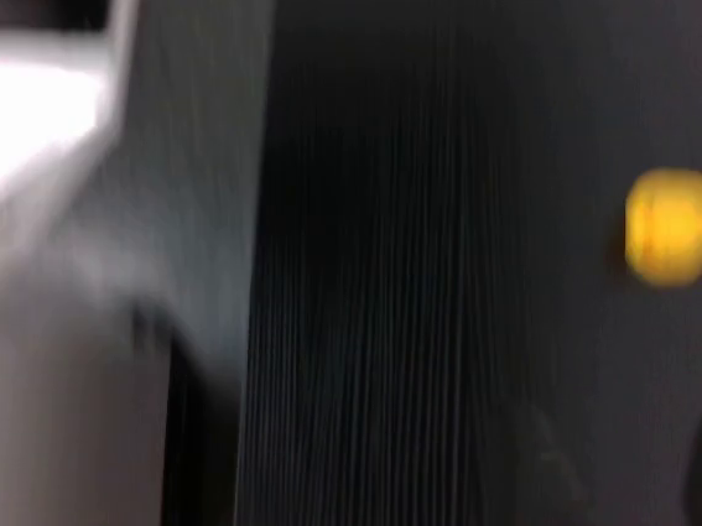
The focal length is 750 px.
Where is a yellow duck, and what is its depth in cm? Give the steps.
Pixel: (669, 227)
Opposite edges: (668, 168), (668, 285)
Apparent span = 285 − 168 = 117 px
Actual span ≈ 7.7 cm
Distance from the camera = focal length × actual span / apparent span = 750 × 7.7 / 117 = 49.4 cm
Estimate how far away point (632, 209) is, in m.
0.475
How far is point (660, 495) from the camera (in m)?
0.427
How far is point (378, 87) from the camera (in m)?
0.498
